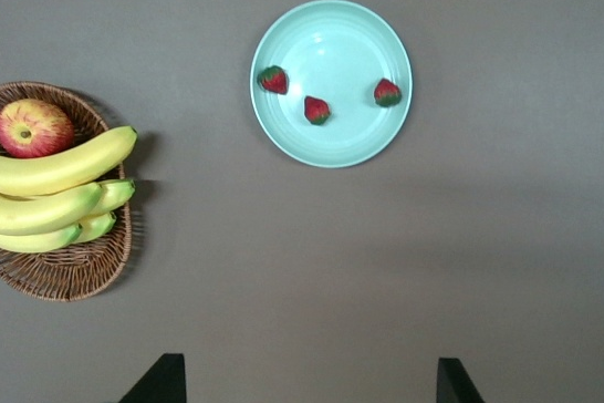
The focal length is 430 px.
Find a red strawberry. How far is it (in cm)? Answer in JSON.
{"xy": [272, 79], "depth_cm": 51.6}
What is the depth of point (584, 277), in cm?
61.8
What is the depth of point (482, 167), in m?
0.578
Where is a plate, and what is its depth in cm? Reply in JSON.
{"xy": [333, 48], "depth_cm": 53.4}
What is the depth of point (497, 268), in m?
0.610
